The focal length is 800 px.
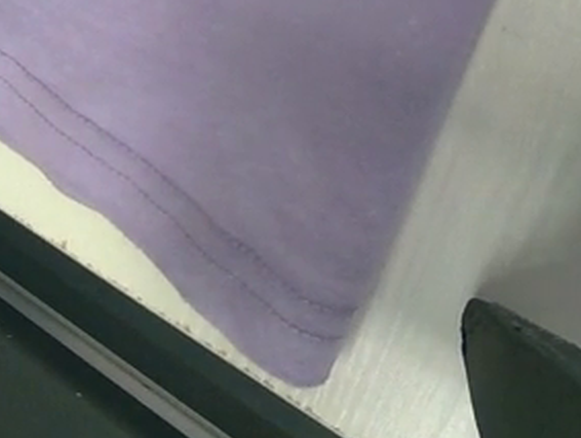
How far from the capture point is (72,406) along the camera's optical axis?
230 mm

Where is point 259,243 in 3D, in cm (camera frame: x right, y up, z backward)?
(-0.7, -0.5, -17.7)

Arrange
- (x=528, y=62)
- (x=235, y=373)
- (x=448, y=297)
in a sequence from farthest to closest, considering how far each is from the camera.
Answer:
(x=235, y=373)
(x=448, y=297)
(x=528, y=62)

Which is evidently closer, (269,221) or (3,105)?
(269,221)

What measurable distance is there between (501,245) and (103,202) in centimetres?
10.3

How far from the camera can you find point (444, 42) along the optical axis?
0.14 meters

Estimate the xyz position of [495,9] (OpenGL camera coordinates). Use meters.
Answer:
(0.033, 0.034, -0.134)

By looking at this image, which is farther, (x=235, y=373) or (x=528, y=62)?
(x=235, y=373)

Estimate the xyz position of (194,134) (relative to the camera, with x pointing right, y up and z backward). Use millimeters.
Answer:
(-22, 19, -180)

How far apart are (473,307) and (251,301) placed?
0.183 ft

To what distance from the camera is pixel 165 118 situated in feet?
0.60

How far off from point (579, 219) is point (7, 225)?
16.3 centimetres

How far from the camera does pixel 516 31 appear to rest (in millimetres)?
133

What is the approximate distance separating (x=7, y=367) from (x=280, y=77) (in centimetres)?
13.8

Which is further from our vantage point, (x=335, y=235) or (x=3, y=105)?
(x=3, y=105)

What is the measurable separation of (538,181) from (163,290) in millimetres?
103

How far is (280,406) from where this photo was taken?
0.19 metres

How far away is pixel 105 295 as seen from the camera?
21.7 centimetres

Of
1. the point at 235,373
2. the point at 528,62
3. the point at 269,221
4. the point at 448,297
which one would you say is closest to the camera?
the point at 528,62

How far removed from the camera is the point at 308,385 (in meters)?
0.18

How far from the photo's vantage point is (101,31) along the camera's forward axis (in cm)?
18.6

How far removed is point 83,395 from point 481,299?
12.8 cm

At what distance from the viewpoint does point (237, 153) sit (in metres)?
0.17
